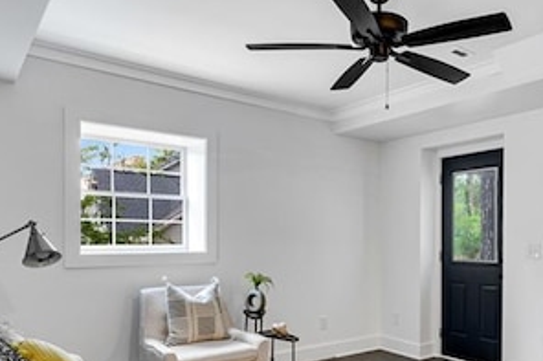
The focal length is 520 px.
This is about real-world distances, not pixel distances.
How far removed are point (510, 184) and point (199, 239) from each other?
2.65m

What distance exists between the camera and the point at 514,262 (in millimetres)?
4002

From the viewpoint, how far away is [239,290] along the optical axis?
462 cm

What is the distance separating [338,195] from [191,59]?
2.07 meters

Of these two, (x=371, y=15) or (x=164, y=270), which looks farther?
(x=164, y=270)

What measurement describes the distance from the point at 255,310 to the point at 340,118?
6.73 ft

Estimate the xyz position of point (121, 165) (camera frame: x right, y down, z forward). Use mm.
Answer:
(-1120, -102, 4411)

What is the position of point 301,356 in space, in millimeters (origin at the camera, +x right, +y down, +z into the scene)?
(307, 1664, 4858)

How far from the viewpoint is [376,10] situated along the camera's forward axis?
2841mm

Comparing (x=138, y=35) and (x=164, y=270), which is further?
(x=164, y=270)

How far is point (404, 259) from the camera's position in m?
5.14

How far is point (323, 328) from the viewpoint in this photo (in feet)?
16.5

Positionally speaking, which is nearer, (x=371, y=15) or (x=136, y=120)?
(x=371, y=15)

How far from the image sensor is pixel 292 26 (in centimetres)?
321

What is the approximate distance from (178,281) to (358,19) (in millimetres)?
2797

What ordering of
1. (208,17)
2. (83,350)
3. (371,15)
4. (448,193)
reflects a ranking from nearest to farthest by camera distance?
1. (371,15)
2. (208,17)
3. (83,350)
4. (448,193)

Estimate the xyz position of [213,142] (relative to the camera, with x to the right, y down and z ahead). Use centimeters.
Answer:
(-44, -31, 459)

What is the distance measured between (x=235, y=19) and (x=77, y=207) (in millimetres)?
1819

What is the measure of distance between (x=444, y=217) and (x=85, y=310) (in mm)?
3247

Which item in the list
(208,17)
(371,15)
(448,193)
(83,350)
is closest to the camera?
(371,15)

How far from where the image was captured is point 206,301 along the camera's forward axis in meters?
3.91

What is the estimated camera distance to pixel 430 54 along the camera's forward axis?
3.50 m

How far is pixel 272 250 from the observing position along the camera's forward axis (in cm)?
481
